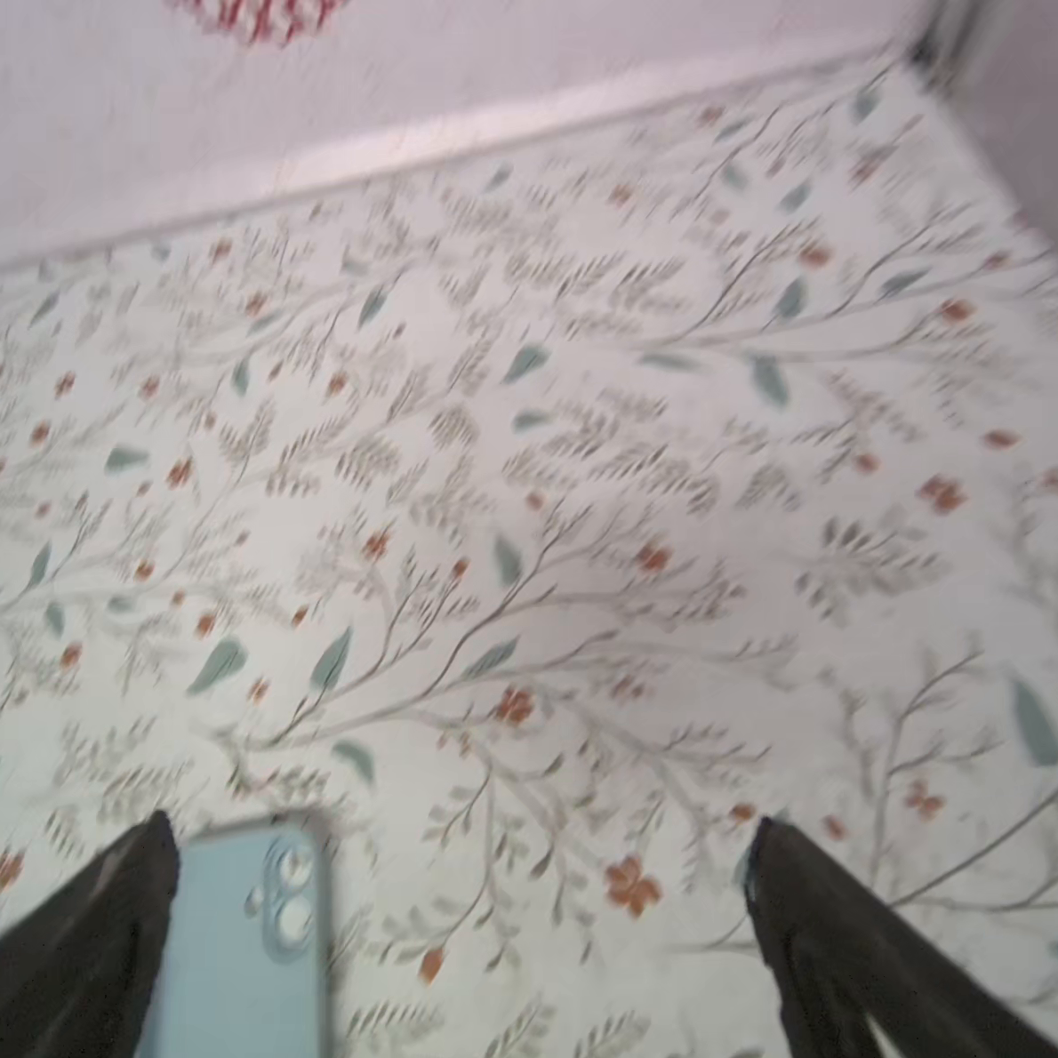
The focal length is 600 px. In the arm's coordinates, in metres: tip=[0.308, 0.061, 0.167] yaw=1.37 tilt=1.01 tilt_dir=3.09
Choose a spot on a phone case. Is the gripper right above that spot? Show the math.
Phone case: pixel (238, 990)
Spot straight below the gripper: (554, 876)
Gap right in the picture ≈ -0.125 m
Gap up in the picture ≈ -0.036 m
Picture right, in the arm's axes = (cos(yaw), sin(yaw)) = (cos(1.37), sin(1.37)) = (0.199, 0.980)
Picture up, in the arm's axes = (-sin(yaw), cos(yaw)) = (-0.980, 0.199)
Move = gap right × picture right + gap up × picture up = -0.125 × (0.199, 0.980) + (-0.036) × (-0.980, 0.199) = (0.010, -0.130) m
Target = tip + move = (0.308, 0.061) + (0.010, -0.130) = (0.318, -0.069) m
Distance to move = √(0.010² + (-0.130)²) = 0.130 m
Lined up (within 0.02 m)? 0.130 ≥ 0.02, so no
